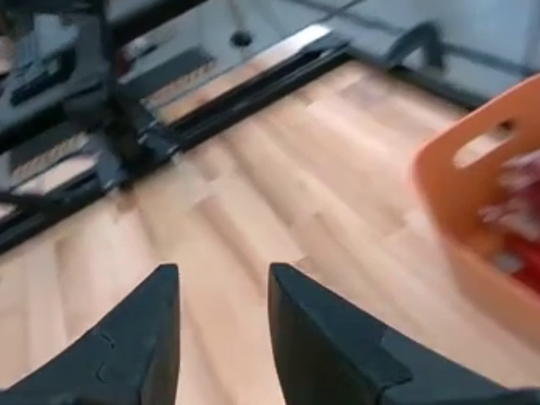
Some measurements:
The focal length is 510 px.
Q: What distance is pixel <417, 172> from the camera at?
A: 41.2cm.
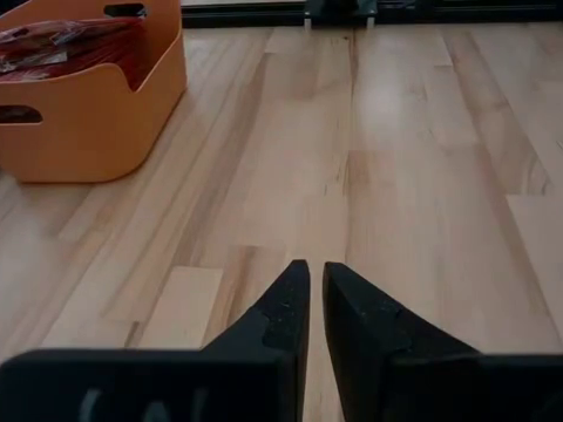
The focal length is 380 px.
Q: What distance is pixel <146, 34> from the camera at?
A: 51.9cm.
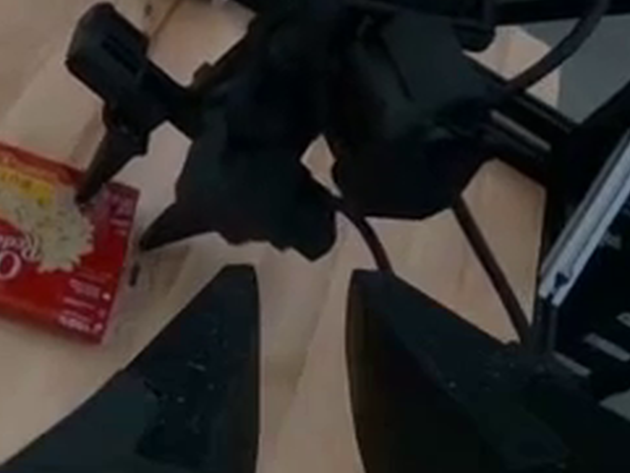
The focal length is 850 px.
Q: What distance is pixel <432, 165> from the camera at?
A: 36.9cm.
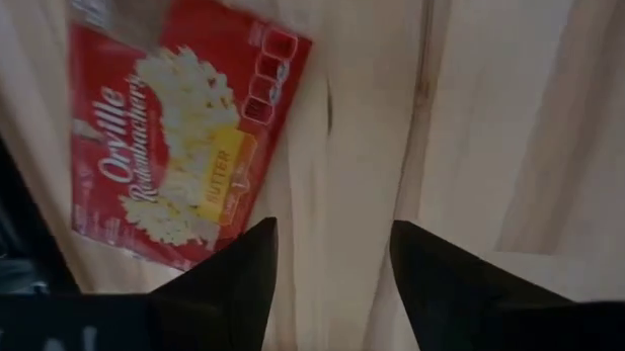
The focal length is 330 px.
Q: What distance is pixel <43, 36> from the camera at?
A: 15.5cm.
